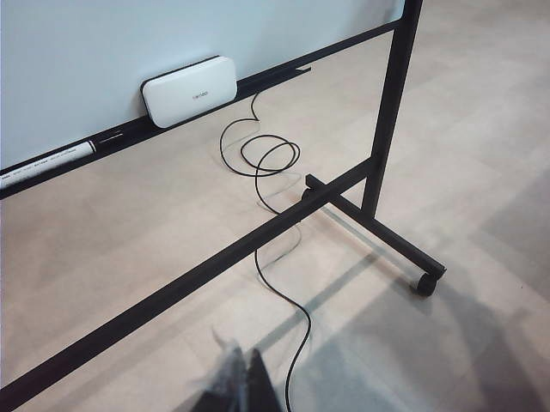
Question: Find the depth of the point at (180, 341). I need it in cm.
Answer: That's 102.1 cm.

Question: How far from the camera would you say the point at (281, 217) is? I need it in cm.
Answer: The point at (281, 217) sits about 84.6 cm away.

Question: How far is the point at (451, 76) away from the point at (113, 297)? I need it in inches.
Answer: Roughly 73.1 in.

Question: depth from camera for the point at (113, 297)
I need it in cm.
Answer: Maybe 112.2 cm.

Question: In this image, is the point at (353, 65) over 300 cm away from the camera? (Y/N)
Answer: N

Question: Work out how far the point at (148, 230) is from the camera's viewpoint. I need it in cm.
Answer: 130.1 cm or so.

